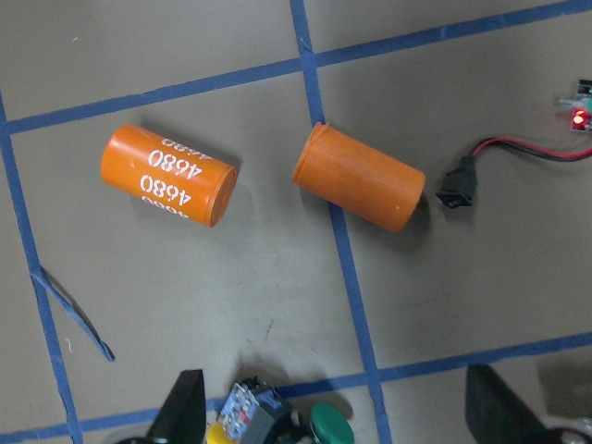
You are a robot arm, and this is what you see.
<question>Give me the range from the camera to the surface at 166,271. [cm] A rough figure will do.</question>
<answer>~33 centimetres</answer>
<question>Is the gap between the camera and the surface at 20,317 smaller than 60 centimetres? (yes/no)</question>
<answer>Yes</answer>
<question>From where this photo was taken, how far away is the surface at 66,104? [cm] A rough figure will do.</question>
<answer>~32 centimetres</answer>
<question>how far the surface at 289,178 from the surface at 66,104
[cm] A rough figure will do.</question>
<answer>~18 centimetres</answer>
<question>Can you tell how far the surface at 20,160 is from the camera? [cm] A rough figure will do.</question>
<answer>~33 centimetres</answer>
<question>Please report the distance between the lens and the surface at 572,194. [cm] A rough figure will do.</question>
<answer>~31 centimetres</answer>
